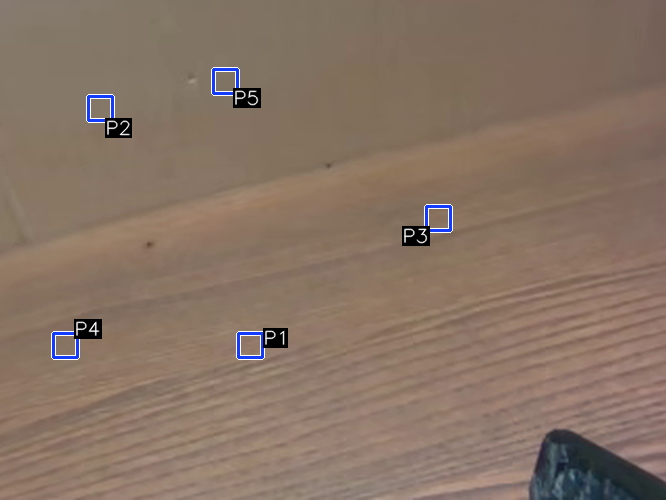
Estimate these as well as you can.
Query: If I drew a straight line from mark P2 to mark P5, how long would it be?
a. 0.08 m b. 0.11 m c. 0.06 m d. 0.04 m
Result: b. 0.11 m
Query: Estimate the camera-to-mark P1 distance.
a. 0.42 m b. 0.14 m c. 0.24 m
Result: a. 0.42 m
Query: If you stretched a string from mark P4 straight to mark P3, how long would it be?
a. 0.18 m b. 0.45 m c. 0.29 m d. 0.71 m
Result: c. 0.29 m
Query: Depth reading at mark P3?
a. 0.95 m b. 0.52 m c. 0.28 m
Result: b. 0.52 m
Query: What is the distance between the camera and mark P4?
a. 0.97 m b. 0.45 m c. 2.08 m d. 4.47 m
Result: b. 0.45 m
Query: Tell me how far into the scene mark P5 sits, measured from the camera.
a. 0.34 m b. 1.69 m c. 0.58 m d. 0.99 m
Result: c. 0.58 m
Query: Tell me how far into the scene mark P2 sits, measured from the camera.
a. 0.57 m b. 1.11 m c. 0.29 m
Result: a. 0.57 m
